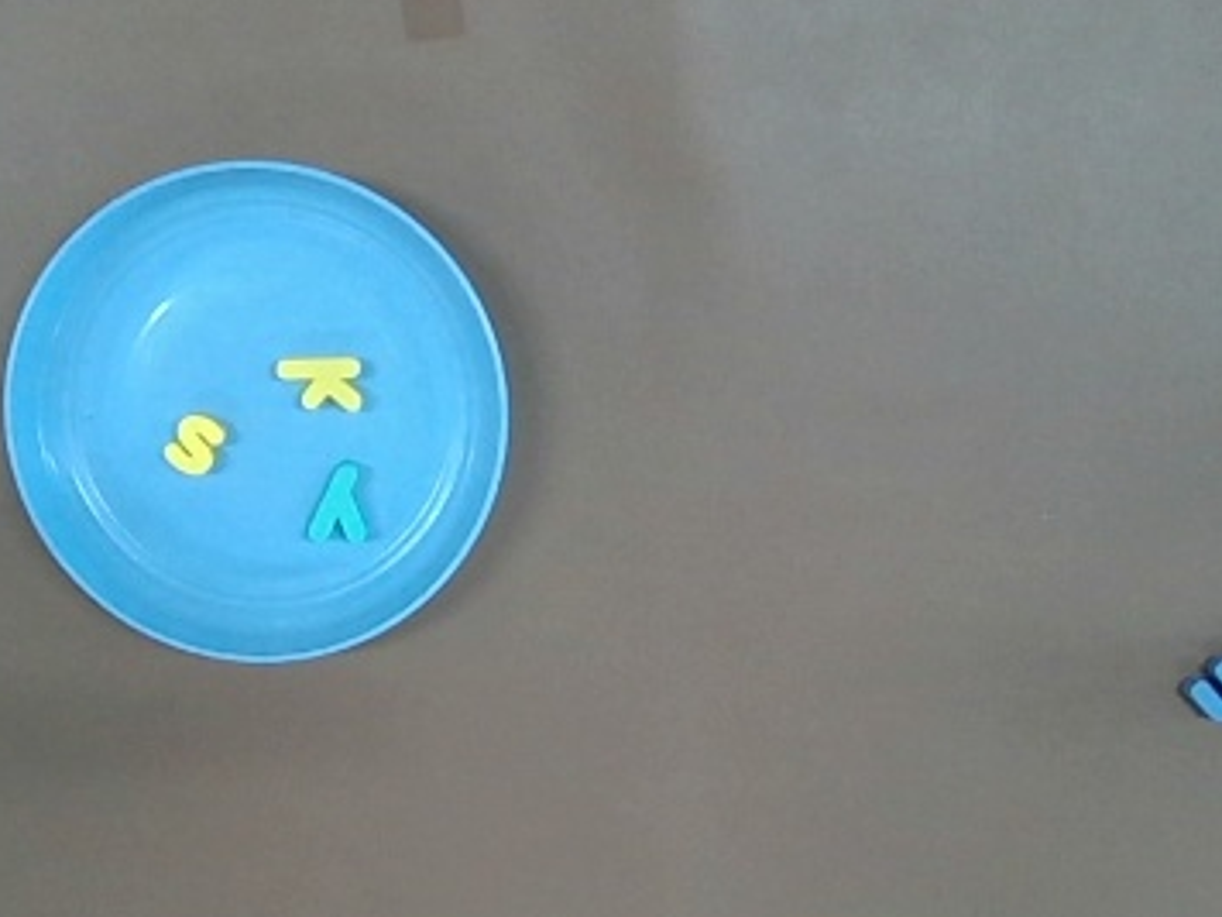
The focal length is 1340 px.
Operator: In this image, is the blue plate narrower than 490 millimeters?
Options: Yes | No
Robot: Yes
Operator: Estimate how far from the lens the blue plate is.
Options: 3787 millimeters | 1978 millimeters | 1033 millimeters | 540 millimeters
Robot: 540 millimeters
